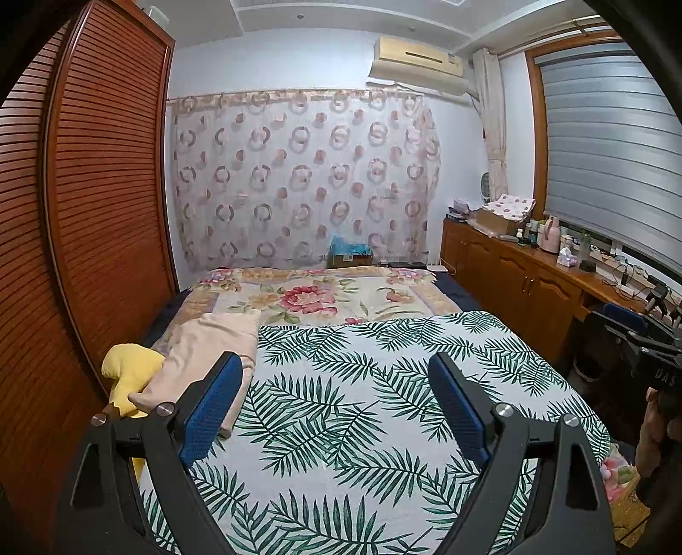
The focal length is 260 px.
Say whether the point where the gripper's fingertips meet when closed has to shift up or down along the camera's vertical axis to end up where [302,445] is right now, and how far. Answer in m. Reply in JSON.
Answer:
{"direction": "down", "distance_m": 0.154}

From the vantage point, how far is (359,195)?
201.0cm

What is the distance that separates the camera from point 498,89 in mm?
1364

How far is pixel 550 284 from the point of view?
107.0cm

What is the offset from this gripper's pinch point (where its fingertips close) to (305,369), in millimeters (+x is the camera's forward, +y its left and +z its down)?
(274, 47, 93)

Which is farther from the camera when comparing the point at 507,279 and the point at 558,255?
the point at 507,279

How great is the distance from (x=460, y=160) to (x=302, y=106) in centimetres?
140.6

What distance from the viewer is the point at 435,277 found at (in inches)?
58.37

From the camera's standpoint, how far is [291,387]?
36.7 centimetres

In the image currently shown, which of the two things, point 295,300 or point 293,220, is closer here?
point 295,300

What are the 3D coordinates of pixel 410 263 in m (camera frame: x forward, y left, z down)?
(2.233, -0.654, -0.221)

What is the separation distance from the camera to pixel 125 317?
2.447ft

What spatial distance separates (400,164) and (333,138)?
566 millimetres

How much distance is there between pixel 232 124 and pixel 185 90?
0.621 metres

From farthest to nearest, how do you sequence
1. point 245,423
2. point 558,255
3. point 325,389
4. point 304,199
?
1. point 304,199
2. point 558,255
3. point 325,389
4. point 245,423

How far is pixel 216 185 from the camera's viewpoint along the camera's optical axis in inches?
72.36

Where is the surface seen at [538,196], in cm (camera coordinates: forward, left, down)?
(142.2, -148.7, -67.6)

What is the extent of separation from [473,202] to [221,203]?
7.001ft

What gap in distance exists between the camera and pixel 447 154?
6.307ft

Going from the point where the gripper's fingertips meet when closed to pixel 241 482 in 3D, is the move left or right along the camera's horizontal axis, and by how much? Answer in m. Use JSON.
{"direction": "left", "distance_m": 0.103}

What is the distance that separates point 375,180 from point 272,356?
1870 millimetres

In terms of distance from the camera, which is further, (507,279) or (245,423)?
(507,279)

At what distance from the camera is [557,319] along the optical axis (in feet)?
3.320

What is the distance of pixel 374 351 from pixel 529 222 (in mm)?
1796

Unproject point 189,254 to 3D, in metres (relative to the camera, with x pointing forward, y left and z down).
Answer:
(2.023, 1.259, -0.297)

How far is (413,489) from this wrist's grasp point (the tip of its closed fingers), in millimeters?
219

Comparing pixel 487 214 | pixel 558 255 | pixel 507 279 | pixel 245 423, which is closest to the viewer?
pixel 245 423
